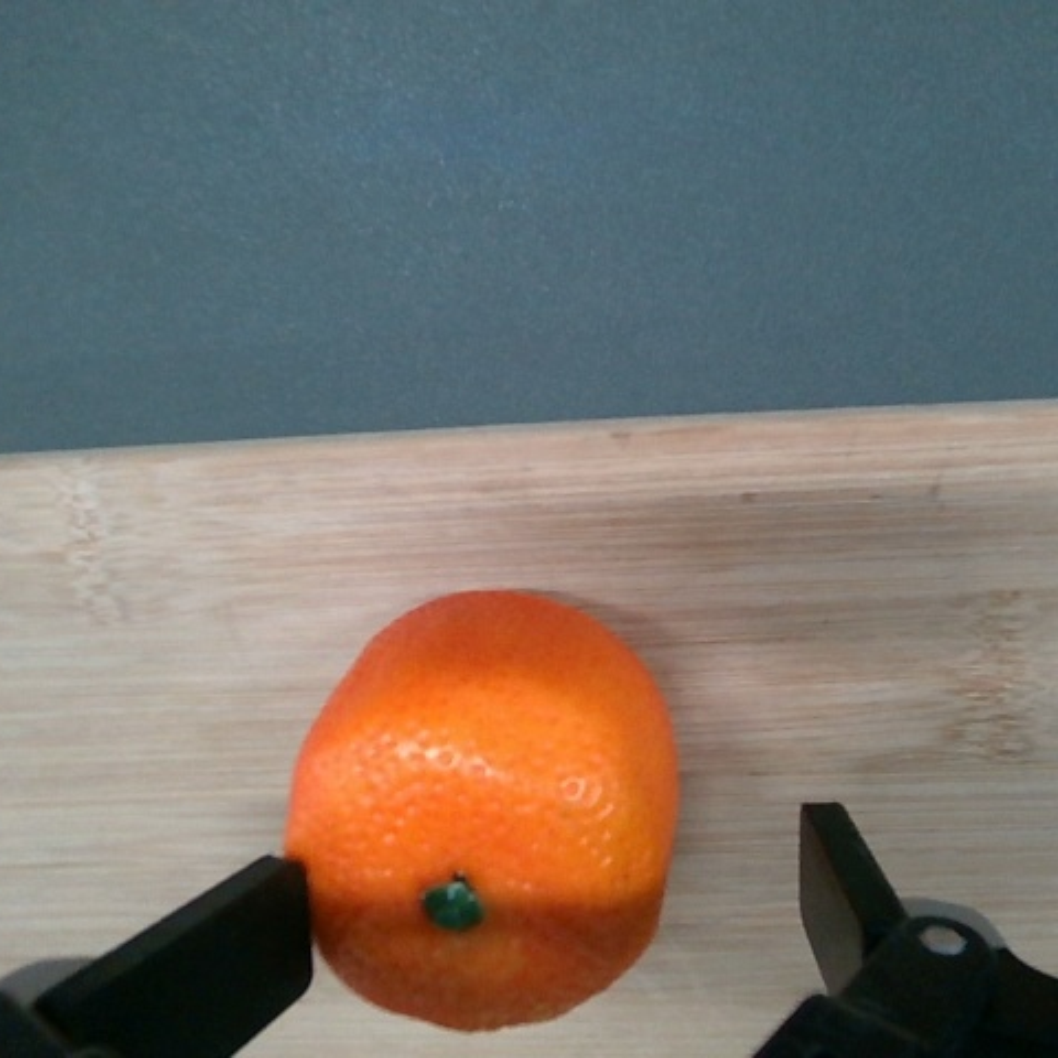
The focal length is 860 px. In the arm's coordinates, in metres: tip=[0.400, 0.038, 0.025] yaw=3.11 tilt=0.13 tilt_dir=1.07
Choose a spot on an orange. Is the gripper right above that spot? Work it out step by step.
Orange: at (486, 799)
Where the gripper would land: (554, 861)
Error right in the picture ≈ -0.006 m
Error up in the picture ≈ 0.030 m
Picture right, in the arm's axes = (cos(yaw), sin(yaw)) = (cos(3.11), sin(3.11)) = (-1.000, 0.032)
Picture up, in the arm's axes = (-sin(yaw), cos(yaw)) = (-0.032, -1.000)
Move = error right * picture right + error up * picture up = -0.006 * (-1.000, 0.032) + 0.030 * (-0.032, -1.000) = (0.005, -0.030) m
Target = tip + move = (0.400, 0.038) + (0.005, -0.030) = (0.405, 0.008) m
Length of the move = sqrt(0.005^2 + (-0.030)^2) = 0.030 m
Lined up (within 0.02 m)? 0.030 >= 0.02, so no
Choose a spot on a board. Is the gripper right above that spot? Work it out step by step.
Board: at (986, 627)
Where the gripper would land: (554, 861)
Error right in the picture ≈ 0.084 m
Error up in the picture ≈ 0.042 m
Picture right, in the arm's axes = (cos(yaw), sin(yaw)) = (cos(3.11), sin(3.11)) = (-1.000, 0.032)
Picture up, in the arm's axes = (-sin(yaw), cos(yaw)) = (-0.032, -1.000)
Move = error right * picture right + error up * picture up = 0.084 * (-1.000, 0.032) + 0.042 * (-0.032, -1.000) = (-0.085, -0.039) m
Target = tip + move = (0.400, 0.038) + (-0.085, -0.039) = (0.315, -0.001) m
Length of the move = sqrt((-0.085)^2 + (-0.039)^2) = 0.094 m
Lined up (within 0.02 m)? 0.094 >= 0.02, so no
